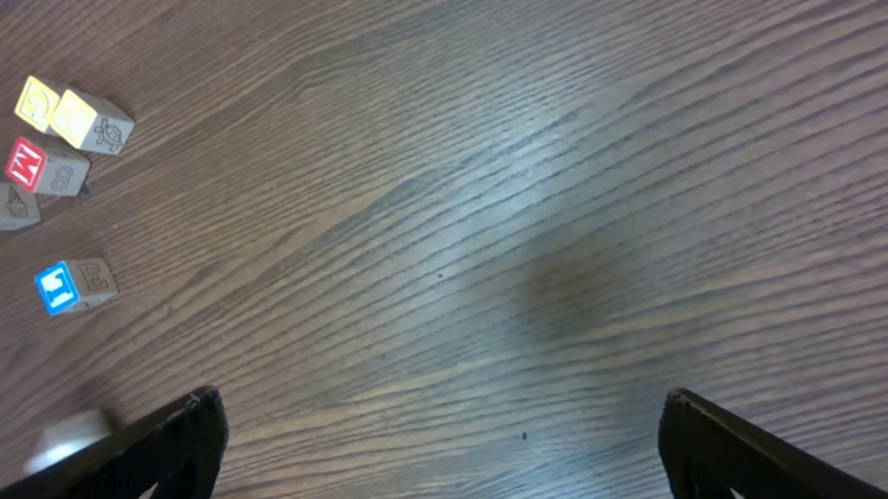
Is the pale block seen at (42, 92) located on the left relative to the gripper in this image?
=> yes
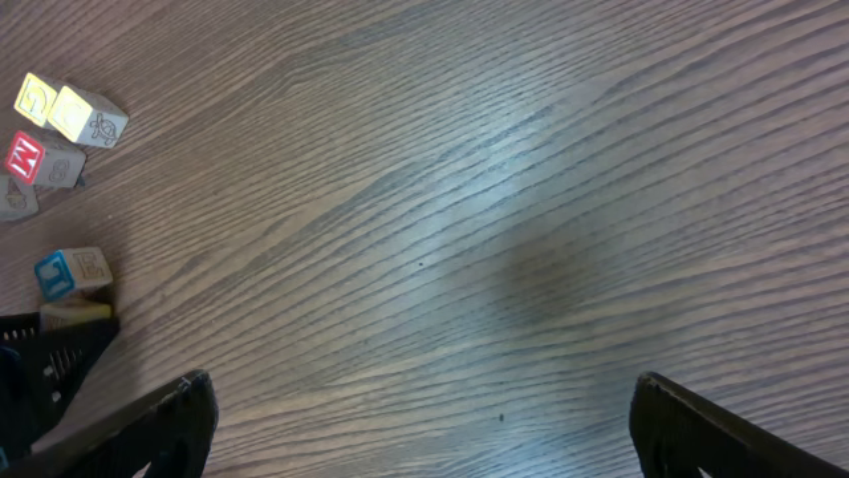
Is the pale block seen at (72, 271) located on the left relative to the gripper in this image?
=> yes
